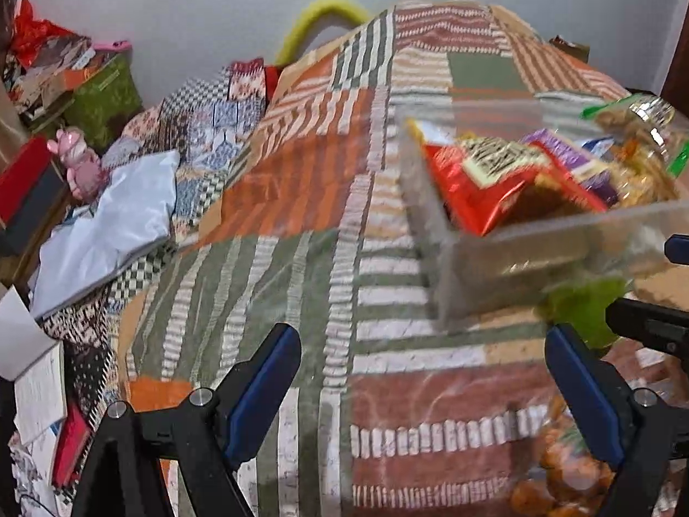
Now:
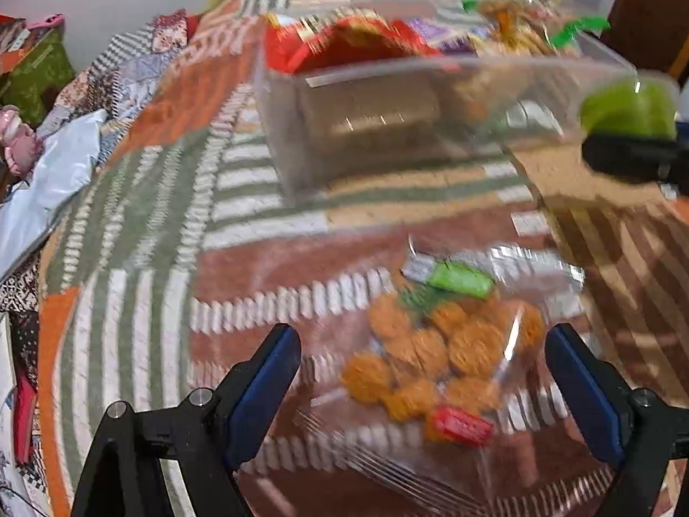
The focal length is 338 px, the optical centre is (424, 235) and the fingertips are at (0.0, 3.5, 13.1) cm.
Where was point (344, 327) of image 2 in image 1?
[509, 455]
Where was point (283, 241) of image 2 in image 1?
[443, 373]
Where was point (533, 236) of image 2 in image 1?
[653, 366]
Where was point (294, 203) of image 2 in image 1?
[447, 331]
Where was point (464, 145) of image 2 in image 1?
[593, 270]
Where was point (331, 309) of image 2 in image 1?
[496, 440]
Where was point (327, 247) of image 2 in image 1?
[487, 382]
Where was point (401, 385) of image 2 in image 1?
[562, 502]
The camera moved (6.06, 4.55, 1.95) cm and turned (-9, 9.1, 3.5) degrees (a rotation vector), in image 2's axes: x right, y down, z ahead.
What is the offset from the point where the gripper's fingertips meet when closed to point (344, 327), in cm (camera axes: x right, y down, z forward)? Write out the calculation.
Same point in image 1: (509, 455)
Lens distortion: too large to triangulate
Depth ~ 14.5 cm
Right of the camera ~ -3.6 cm
Down from the camera ~ 4.1 cm
Offset = (right, down, depth) - fingertips = (-3.6, 4.1, 14.5) - (0.0, 3.5, 13.1) = (-3.6, 0.6, 1.4) cm
Between the fingers? maybe
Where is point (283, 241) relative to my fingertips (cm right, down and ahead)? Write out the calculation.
Same point in image 1: (443, 373)
Lens distortion: too large to triangulate
Depth ~ 16.8 cm
Right of the camera ~ -7.4 cm
Down from the camera ~ 0.3 cm
Offset = (right, down, depth) - fingertips = (-7.4, 0.3, 16.8) - (0.0, 3.5, 13.1) = (-7.4, -3.2, 3.7) cm
Between the fingers? no
